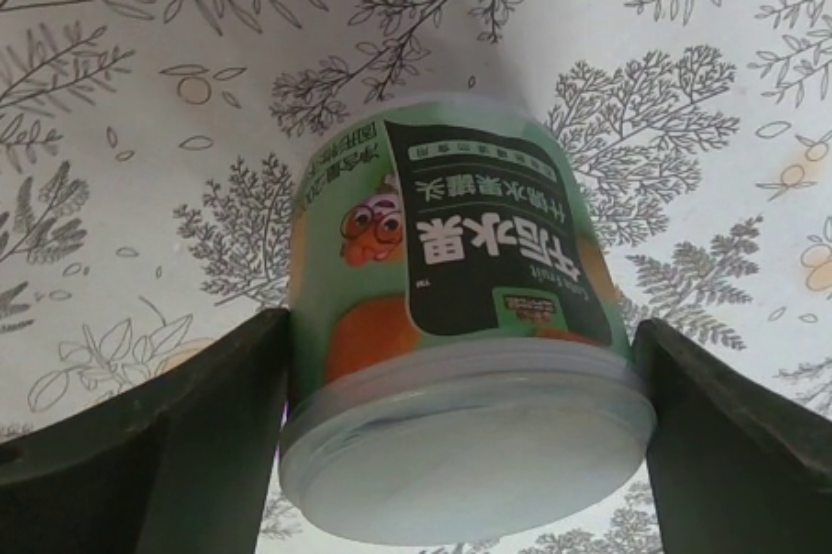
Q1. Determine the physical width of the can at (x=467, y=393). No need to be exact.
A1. 6 centimetres

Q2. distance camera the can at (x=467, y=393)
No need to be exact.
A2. 11 centimetres

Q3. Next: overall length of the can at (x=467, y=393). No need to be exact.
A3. 9 centimetres

